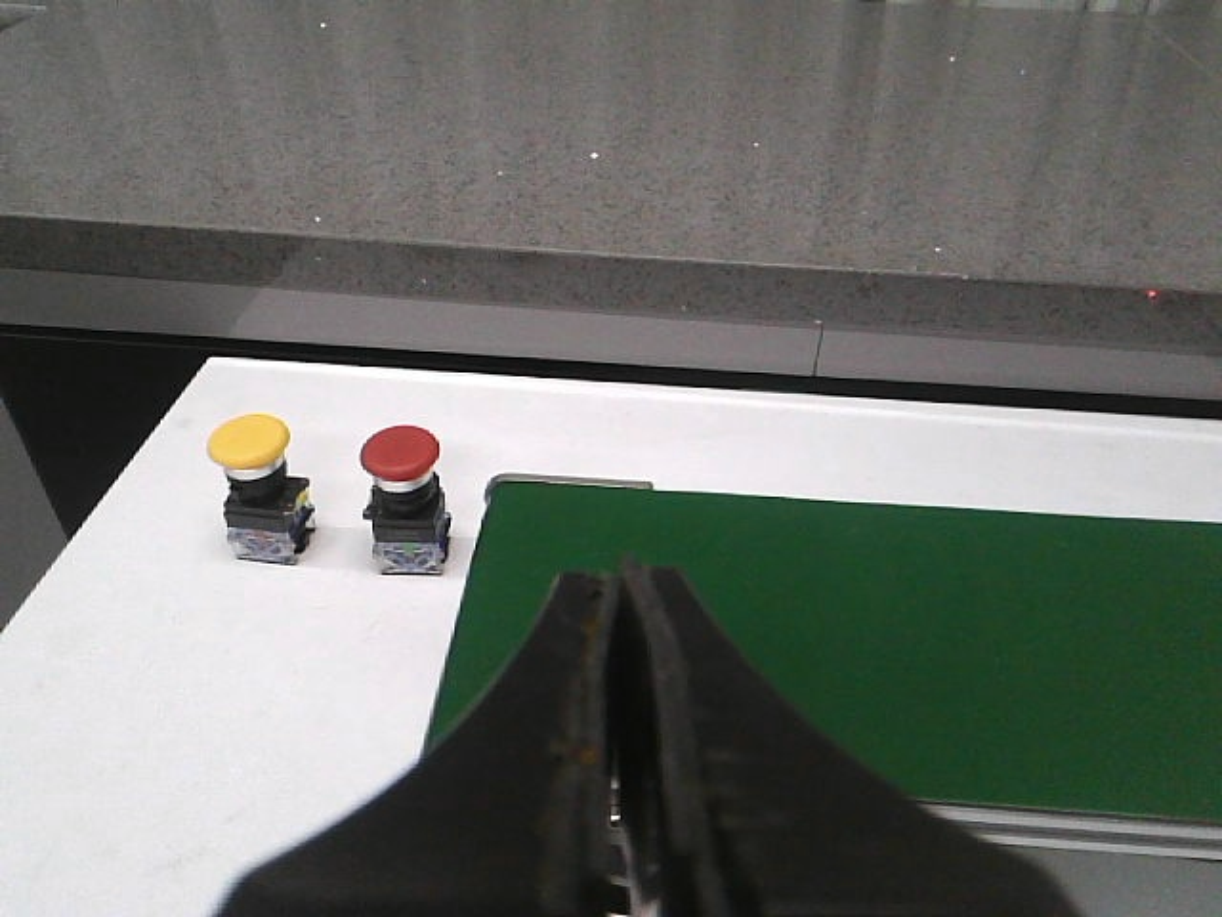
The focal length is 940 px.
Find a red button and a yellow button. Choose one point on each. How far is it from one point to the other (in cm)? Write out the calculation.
Red button: at (401, 453), depth ≈ 46.0 cm
Yellow button: at (252, 440), depth ≈ 46.5 cm
Difference across the image ≈ 7.4 cm
Depth difference = 46.5 − 46.0 = 0.5 cm
Total distance = √(difference across the image² + depth difference²) = √(7.4² + 0.5²) = 7.4 cm
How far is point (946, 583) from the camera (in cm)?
40.5
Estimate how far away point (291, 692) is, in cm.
43.9
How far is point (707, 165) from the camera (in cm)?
69.3
